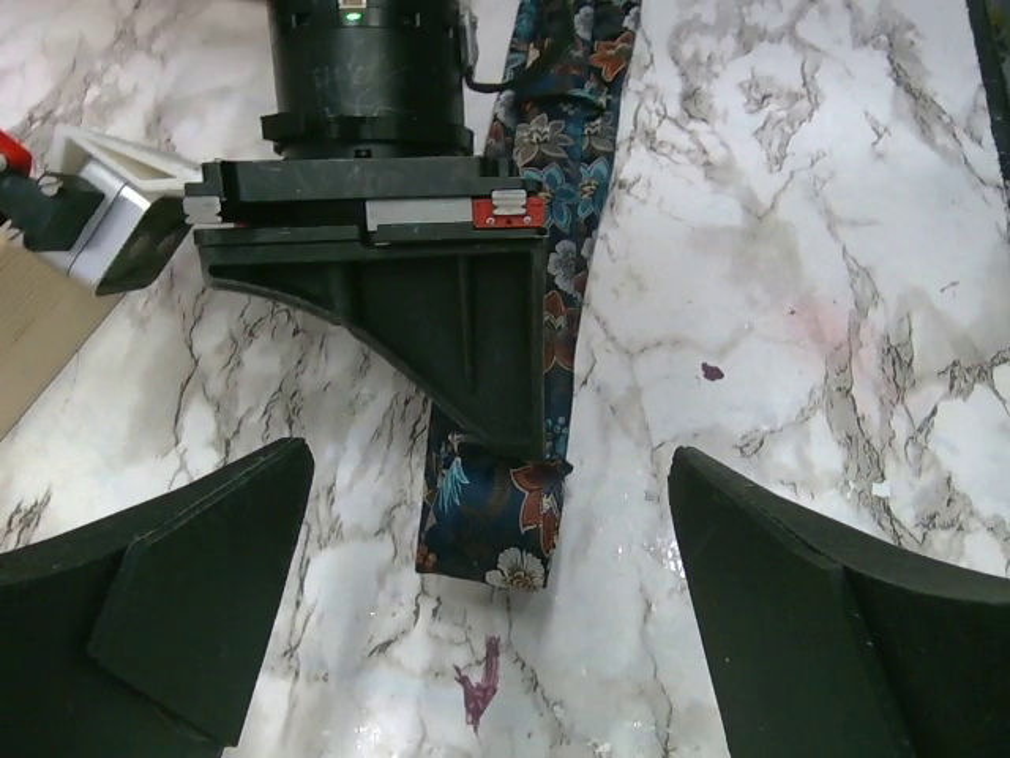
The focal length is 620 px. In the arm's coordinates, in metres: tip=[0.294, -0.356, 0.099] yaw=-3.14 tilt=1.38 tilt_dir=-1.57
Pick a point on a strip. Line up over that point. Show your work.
Strip: at (572, 95)
Where the gripper would land: (487, 518)
Offset right in the picture ~ 0.036 m
Offset up in the picture ~ 0.204 m
Picture right, in the arm's axes = (cos(yaw), sin(yaw)) = (cos(-3.14), sin(-3.14)) = (-1.000, -0.002)
Picture up, in the arm's axes = (-sin(yaw), cos(yaw)) = (0.002, -1.000)
Move = offset right * picture right + offset up * picture up = 0.036 * (-1.000, -0.002) + 0.204 * (0.002, -1.000) = (-0.036, -0.204) m
New position = tip + move = (0.294, -0.356) + (-0.036, -0.204) = (0.258, -0.560) m
Length of the move = sqrt((-0.036)**2 + (-0.204)**2) = 0.207 m
Lined up before the move (within 0.02 m)? 0.207 >= 0.02, so no
